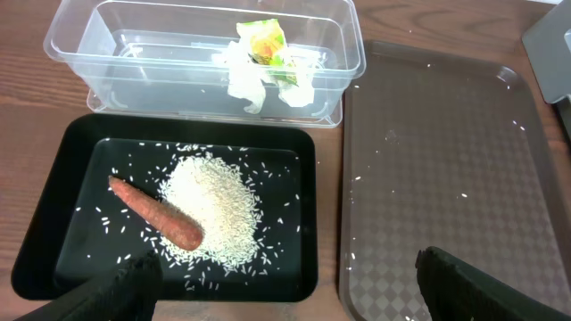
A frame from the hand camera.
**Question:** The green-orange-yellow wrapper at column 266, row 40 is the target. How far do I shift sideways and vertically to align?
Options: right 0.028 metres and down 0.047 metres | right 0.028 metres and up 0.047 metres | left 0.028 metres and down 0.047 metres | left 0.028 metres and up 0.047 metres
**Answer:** left 0.028 metres and up 0.047 metres

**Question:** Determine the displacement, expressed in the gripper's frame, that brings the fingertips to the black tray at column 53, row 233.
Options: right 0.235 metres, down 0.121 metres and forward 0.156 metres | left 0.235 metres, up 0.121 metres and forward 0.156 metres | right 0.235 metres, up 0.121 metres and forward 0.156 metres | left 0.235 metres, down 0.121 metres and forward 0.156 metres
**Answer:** left 0.235 metres, down 0.121 metres and forward 0.156 metres

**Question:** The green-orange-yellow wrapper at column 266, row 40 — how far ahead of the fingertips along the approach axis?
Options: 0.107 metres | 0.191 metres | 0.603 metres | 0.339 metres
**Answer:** 0.339 metres

